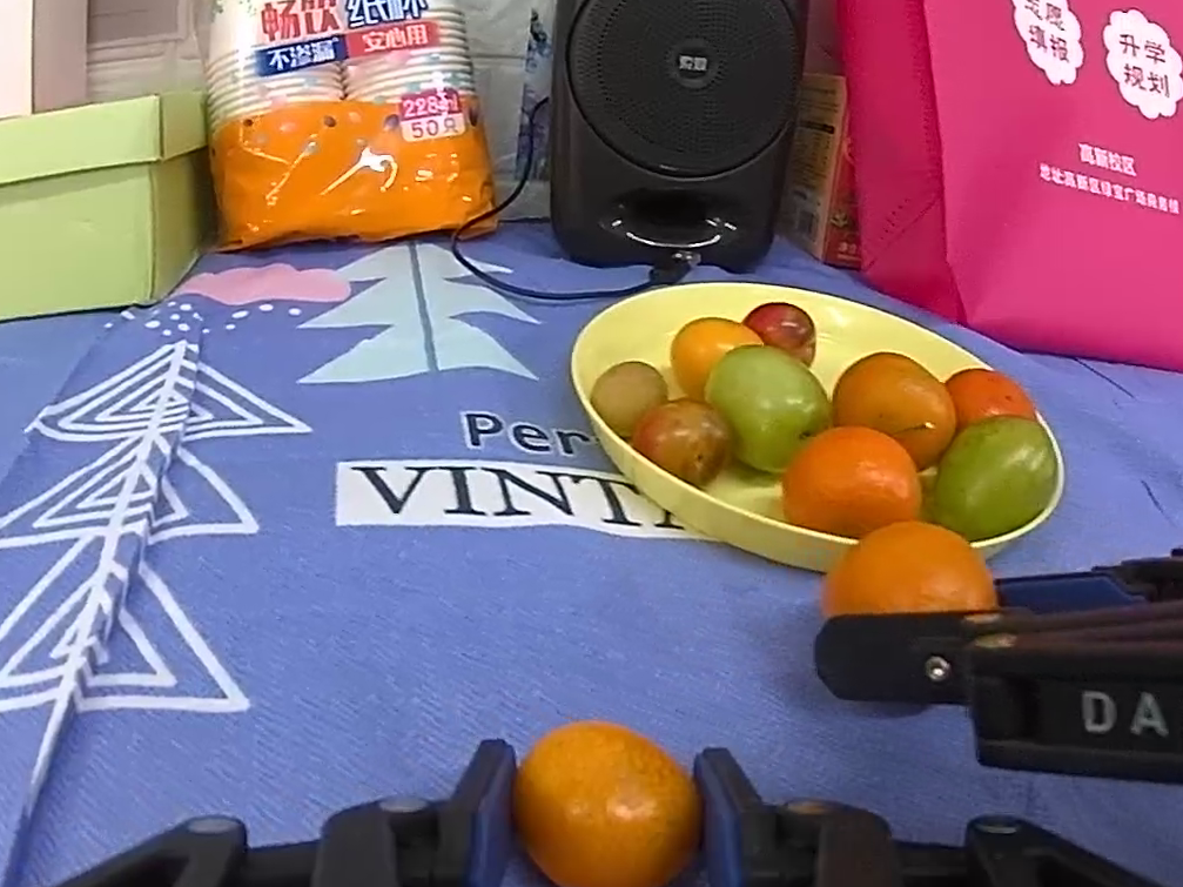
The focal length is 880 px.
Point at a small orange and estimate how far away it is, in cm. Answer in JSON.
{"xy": [605, 811], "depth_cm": 13.3}
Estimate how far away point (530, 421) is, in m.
0.295
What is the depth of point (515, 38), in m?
0.463
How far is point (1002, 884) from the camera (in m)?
0.079
